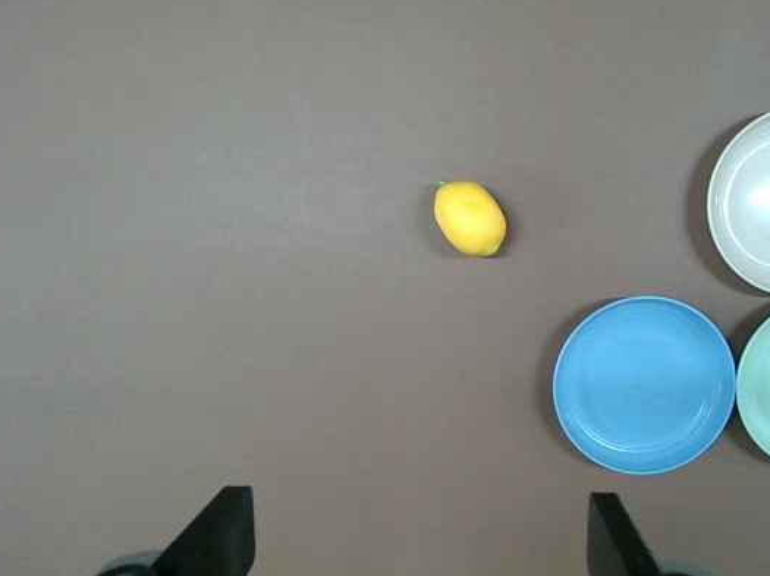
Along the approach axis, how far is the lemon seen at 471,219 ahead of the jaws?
16.3 inches.

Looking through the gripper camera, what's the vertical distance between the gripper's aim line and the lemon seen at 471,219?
Around 4.4 inches up, I think.

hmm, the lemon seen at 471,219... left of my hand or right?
It's right for the lemon seen at 471,219.

